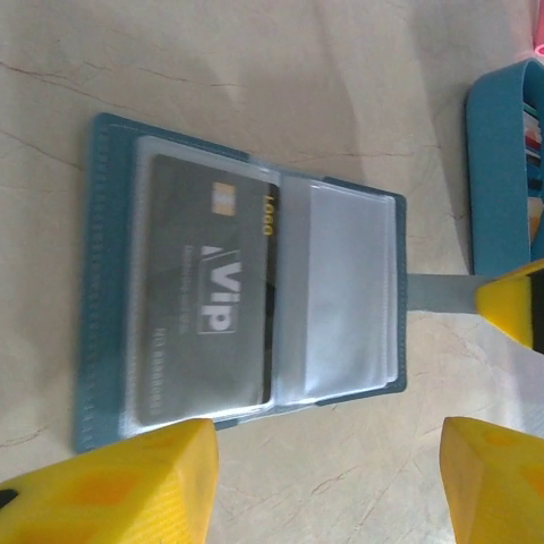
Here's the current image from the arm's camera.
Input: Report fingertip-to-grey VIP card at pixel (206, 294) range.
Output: about 7.8 cm
